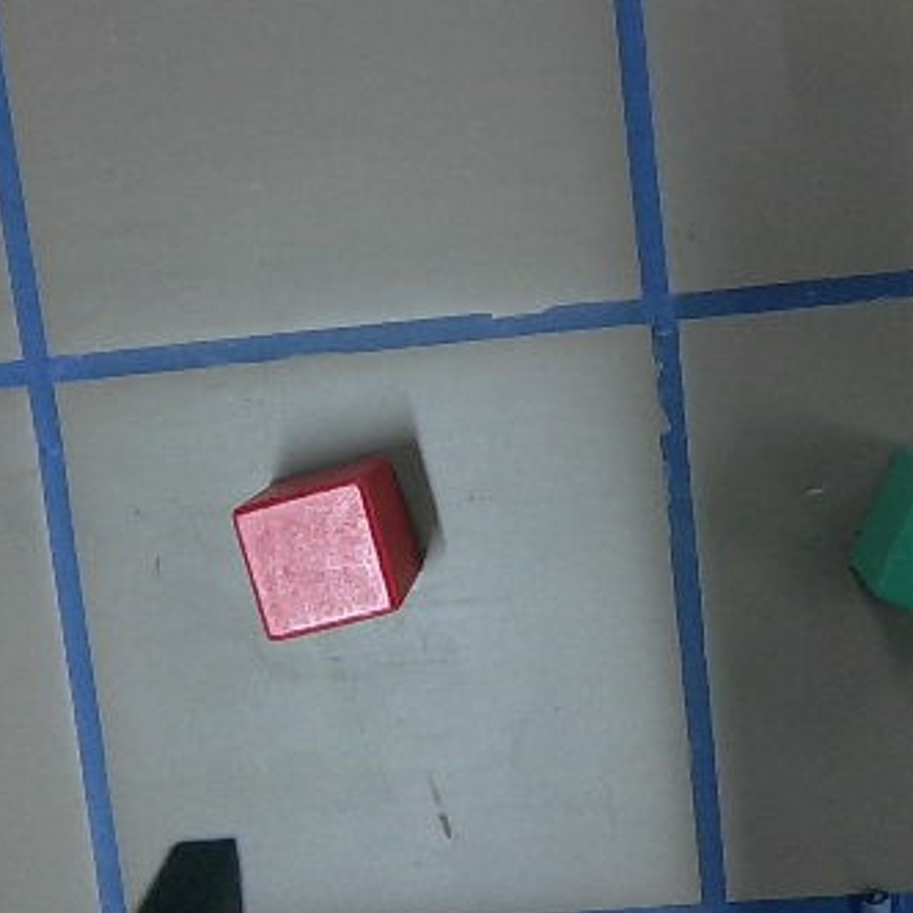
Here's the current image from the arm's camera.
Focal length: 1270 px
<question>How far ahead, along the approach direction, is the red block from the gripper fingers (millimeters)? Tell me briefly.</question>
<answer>Approximately 280 millimetres.</answer>
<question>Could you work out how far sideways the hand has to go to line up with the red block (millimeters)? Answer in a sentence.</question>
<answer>That's 80 millimetres to the left.</answer>
